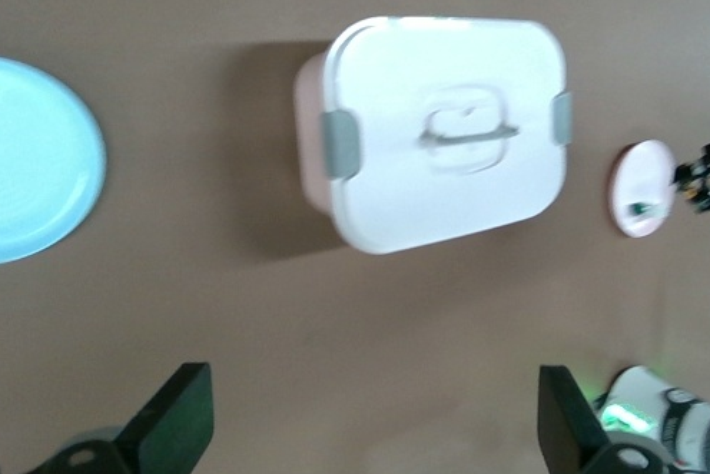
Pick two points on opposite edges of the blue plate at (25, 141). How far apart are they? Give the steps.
Actual size ≈ 17.6 cm
Edges: (26, 66), (26, 255)
Apparent size = 255 − 66 = 189 px
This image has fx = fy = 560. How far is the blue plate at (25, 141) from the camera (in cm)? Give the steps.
Depth = focal length × actual size ÷ apparent size = 560 × 17.6 ÷ 189 = 52.1 cm
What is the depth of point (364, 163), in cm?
54.9
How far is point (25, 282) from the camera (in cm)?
53.0
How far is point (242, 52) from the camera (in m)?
0.622
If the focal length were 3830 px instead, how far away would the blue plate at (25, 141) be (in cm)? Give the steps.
Depth = focal length × actual size ÷ apparent size = 3830 × 17.6 ÷ 189 = 356.7 cm
